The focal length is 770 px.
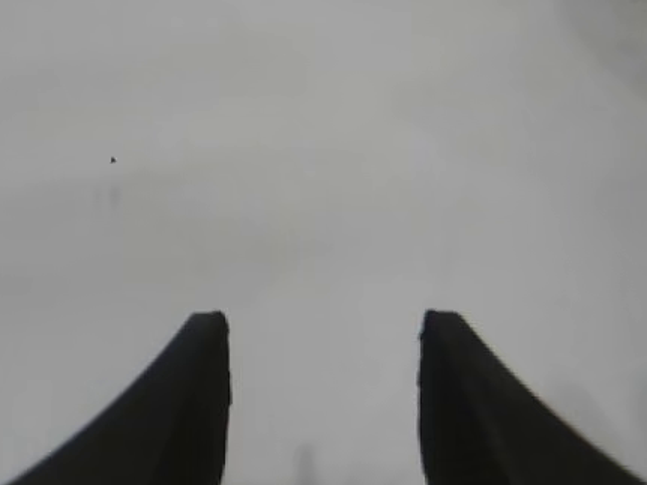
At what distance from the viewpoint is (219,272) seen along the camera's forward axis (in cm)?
38.6

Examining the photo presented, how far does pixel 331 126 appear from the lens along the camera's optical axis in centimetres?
41.0

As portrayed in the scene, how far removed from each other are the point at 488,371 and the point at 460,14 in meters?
0.362

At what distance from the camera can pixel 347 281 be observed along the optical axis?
0.384 meters

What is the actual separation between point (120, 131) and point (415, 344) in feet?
0.626

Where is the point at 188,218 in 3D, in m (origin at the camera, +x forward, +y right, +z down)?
(0.396, -0.069, -0.012)

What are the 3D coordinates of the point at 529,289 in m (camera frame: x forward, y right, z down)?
(0.380, 0.100, 0.022)

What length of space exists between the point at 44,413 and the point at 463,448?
1.023 feet

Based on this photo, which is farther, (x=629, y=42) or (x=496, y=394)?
(x=629, y=42)

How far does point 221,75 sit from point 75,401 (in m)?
0.183

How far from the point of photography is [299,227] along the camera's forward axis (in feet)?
1.289

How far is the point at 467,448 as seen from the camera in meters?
0.094

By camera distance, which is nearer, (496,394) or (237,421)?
(496,394)

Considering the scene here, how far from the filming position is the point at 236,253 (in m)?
0.389

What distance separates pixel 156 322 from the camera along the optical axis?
0.379 m

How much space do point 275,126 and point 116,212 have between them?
0.094 metres

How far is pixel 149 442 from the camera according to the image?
0.084 metres

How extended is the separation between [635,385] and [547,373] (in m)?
0.041

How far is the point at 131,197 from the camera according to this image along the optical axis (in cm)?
40.1

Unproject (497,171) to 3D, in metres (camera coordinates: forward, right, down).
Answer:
(0.399, 0.090, -0.037)

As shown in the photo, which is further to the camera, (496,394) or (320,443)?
(320,443)
